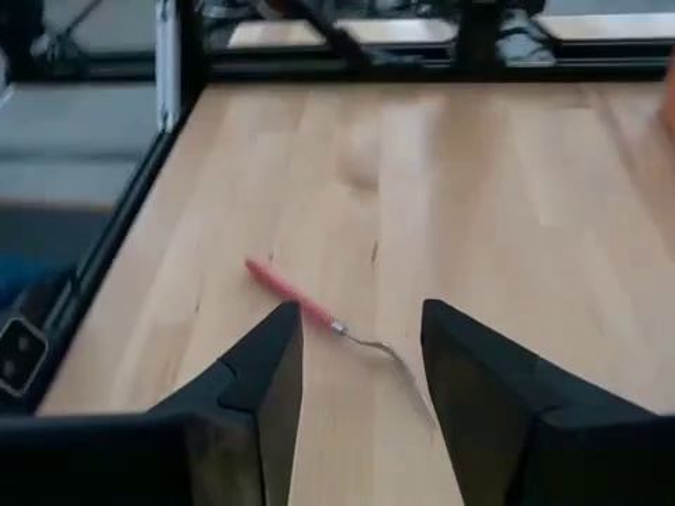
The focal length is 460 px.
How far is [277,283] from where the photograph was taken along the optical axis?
36.7 centimetres

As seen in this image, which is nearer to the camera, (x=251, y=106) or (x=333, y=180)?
(x=333, y=180)

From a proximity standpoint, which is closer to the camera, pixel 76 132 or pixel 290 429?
pixel 290 429

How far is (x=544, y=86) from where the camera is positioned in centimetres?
56.2

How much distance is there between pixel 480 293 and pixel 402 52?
379 millimetres

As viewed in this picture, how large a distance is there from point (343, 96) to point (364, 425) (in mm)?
408

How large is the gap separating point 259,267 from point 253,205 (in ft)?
0.289

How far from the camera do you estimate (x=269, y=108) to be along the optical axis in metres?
0.555

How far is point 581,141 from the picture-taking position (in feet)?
1.599

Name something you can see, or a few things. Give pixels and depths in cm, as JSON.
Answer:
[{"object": "red-handled fork", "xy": [315, 312], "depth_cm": 34.7}]

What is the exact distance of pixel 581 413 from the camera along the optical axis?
6.0 centimetres

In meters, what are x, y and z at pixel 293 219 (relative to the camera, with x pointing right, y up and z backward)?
(-0.042, 0.031, -0.425)

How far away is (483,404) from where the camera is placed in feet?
0.247

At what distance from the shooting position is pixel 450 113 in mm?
532

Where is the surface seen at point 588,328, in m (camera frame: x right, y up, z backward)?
(0.182, -0.055, -0.340)

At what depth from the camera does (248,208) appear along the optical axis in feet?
1.437

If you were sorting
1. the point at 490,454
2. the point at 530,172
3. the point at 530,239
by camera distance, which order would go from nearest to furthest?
1. the point at 490,454
2. the point at 530,239
3. the point at 530,172

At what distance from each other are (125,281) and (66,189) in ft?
5.388
